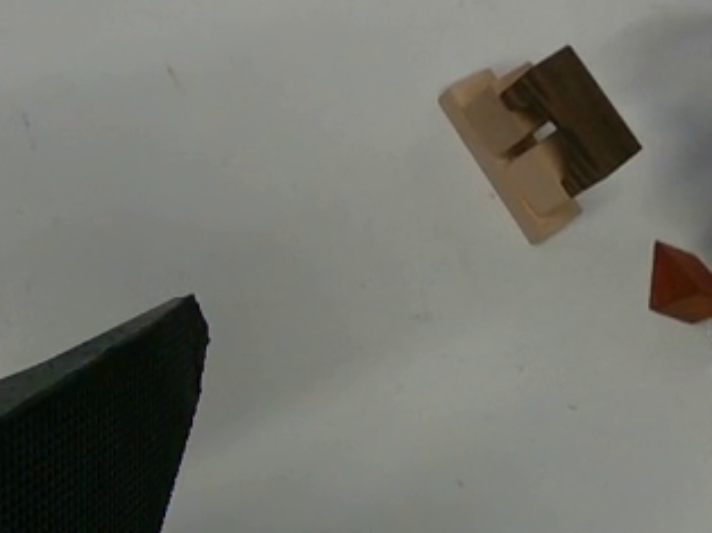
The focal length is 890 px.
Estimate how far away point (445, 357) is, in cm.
41.5
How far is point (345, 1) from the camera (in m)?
0.451
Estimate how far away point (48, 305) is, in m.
0.343
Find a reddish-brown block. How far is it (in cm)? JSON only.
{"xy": [685, 293], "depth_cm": 47.1}
